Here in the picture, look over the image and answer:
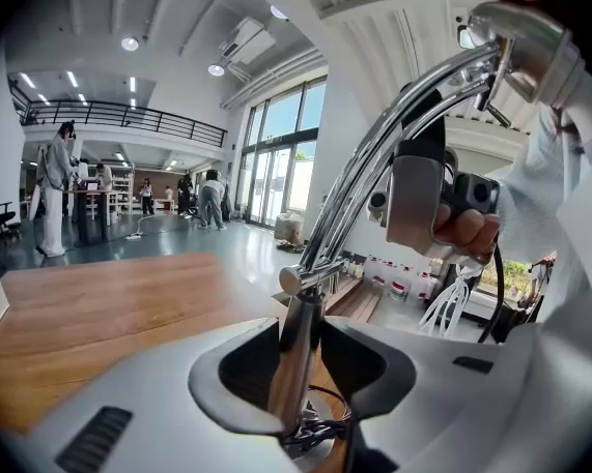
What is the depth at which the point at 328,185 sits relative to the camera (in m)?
3.031

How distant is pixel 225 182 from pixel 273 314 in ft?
19.020

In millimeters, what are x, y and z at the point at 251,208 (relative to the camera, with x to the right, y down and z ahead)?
(-1513, -957, 5193)

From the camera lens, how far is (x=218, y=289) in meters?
0.483

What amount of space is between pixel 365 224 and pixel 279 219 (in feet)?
6.285

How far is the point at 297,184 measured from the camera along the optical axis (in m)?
3.986

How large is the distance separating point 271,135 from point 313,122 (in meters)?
1.590

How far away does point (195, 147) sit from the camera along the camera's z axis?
489.1cm

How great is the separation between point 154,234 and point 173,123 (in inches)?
180.10

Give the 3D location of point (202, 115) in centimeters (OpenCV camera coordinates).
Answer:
(-358.7, -469.6, 468.9)

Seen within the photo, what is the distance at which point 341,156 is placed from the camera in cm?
282.8

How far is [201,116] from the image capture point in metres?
4.676

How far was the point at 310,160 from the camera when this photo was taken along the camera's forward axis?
369.7 cm

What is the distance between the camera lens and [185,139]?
14.776ft

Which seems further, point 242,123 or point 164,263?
point 242,123

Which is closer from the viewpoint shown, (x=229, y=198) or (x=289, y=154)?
(x=289, y=154)

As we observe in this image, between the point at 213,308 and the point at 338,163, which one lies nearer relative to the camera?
the point at 213,308
